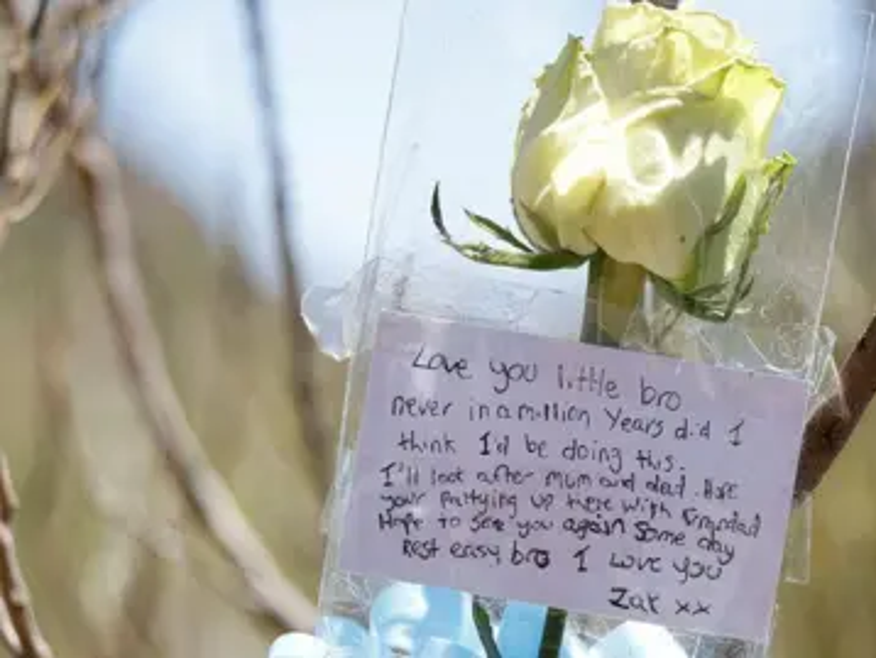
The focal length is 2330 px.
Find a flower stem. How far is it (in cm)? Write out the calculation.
Location: (610, 299)
Opposite edges: (598, 343), (620, 262)
Size in pixels = √((620 - 598)² + (343 - 262)²) = 84 px
Physical size ≈ 1.7 cm
Depth = focal length × physical size / size in pixels = 2330 × 1.7 / 84 = 47.2 cm
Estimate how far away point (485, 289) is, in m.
0.496
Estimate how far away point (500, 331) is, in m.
0.486
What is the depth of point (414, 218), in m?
0.503
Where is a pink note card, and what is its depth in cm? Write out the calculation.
Location: (576, 478)
Opposite edges: (360, 439), (786, 512)
Size in pixels = √((786 - 360)² + (512 - 439)²) = 432 px
Physical size ≈ 9.0 cm
Depth = focal length × physical size / size in pixels = 2330 × 9.0 / 432 = 48.5 cm
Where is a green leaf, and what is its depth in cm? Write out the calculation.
Location: (732, 245)
Opposite edges: (693, 314), (784, 155)
Size in pixels = √((784 - 693)² + (314 - 155)²) = 183 px
Physical size ≈ 3.8 cm
Depth = focal length × physical size / size in pixels = 2330 × 3.8 / 183 = 48.4 cm
